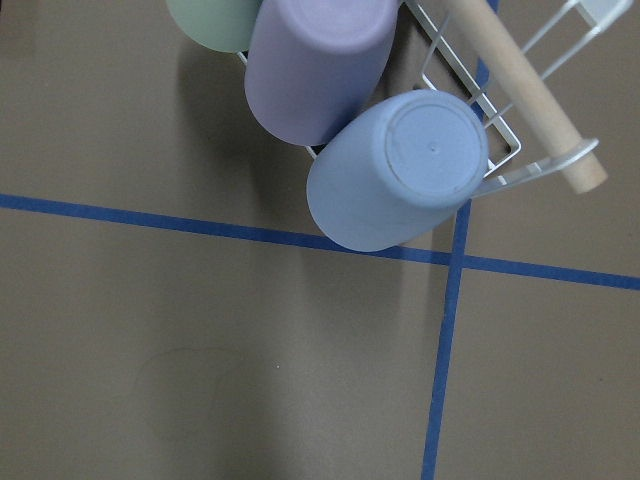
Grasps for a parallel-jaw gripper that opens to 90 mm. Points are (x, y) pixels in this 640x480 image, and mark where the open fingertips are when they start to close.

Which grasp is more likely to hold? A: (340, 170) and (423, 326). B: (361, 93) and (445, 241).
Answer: B

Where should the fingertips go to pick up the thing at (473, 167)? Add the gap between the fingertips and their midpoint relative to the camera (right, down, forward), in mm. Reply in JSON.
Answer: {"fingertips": [[350, 97], [428, 253]], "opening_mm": 83, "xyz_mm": [33, -30, 220]}

